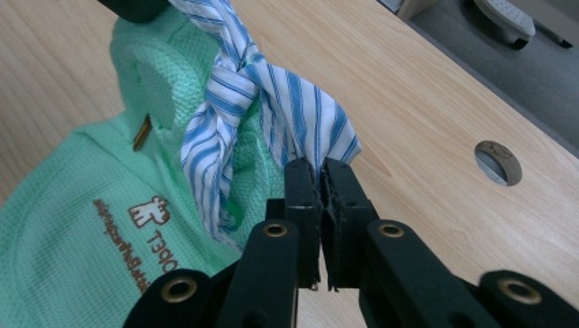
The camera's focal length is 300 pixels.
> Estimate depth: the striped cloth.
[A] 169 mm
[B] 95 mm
B
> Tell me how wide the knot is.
16 mm
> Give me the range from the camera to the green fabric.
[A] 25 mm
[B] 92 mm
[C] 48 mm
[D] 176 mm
D
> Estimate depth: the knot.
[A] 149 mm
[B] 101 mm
B
